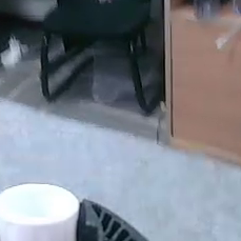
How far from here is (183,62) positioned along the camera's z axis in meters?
1.365

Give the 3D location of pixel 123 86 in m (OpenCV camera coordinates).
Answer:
(0.012, -0.141, 2.019)

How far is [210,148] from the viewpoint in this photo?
4.763 feet

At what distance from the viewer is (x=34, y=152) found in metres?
0.564

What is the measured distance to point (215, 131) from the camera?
1407 mm

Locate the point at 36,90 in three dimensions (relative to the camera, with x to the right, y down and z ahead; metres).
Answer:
(-0.371, -0.131, 2.086)

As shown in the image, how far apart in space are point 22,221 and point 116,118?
1743mm

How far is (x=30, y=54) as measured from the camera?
2385 millimetres

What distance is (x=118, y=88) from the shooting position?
201.7 centimetres

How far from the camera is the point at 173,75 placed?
139.8cm

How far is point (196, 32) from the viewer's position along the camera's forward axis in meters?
1.304

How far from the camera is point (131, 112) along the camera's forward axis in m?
1.883

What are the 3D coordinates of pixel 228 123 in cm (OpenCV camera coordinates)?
(29.8, 1.0, 137.2)
